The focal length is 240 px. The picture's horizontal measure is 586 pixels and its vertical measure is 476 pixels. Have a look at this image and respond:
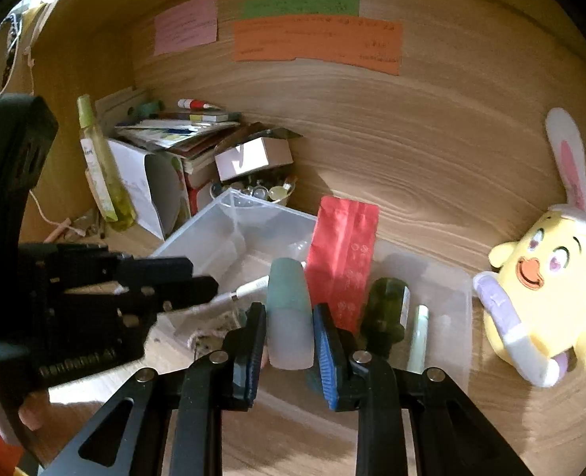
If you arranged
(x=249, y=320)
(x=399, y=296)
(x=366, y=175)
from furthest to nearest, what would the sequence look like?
(x=366, y=175)
(x=399, y=296)
(x=249, y=320)

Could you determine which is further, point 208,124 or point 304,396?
point 208,124

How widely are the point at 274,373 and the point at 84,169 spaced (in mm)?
467

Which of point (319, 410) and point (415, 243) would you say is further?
point (415, 243)

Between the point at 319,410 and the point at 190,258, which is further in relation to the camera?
the point at 190,258

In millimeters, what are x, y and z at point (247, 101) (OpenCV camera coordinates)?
(-61, -190, 295)

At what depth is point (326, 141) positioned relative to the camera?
288 mm

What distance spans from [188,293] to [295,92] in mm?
259

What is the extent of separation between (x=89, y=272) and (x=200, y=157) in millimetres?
202

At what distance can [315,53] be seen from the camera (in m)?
0.221

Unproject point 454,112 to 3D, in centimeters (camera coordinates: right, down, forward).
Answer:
(17.2, -13.6, 19.2)

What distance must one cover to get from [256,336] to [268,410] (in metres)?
0.124

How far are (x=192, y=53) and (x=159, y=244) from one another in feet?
0.971

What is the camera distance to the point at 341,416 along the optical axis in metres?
0.157

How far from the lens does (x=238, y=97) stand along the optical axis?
296mm

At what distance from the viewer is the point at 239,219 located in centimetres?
26.9

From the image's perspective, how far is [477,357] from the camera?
0.186 metres

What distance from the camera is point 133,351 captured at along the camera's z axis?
0.067 metres

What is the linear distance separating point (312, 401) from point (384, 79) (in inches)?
12.54

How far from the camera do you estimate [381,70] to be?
20.3 cm

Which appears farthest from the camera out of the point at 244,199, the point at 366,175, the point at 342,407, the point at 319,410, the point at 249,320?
the point at 366,175

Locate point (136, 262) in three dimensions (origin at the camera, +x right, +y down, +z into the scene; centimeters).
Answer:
(-9.7, 1.4, 13.0)

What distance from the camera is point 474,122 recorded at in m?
0.186
